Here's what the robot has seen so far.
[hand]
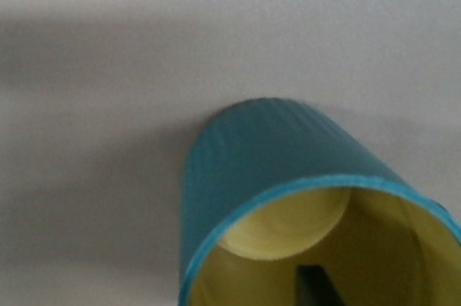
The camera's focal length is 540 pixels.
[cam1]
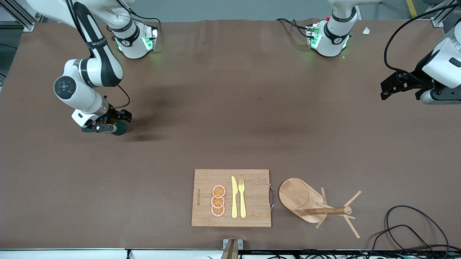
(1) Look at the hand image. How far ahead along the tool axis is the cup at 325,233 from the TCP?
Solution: 6.5 cm.
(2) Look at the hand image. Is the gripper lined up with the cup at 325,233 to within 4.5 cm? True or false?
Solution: False.
